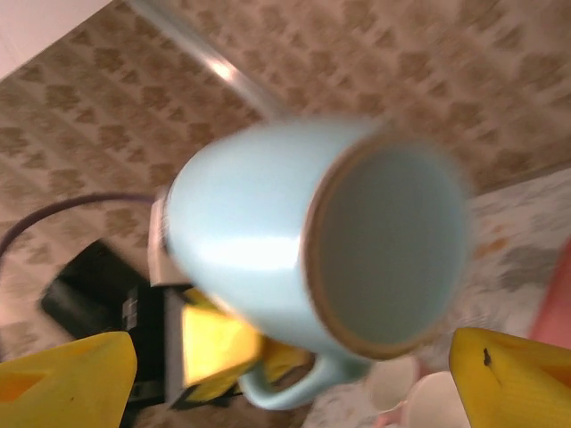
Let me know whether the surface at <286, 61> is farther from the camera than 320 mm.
yes
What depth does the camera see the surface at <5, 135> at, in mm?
700
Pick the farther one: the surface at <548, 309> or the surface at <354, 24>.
surface at <354, 24>
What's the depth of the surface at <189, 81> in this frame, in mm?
870
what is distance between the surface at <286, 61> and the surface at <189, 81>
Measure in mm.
259
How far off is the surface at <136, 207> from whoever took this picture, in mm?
767
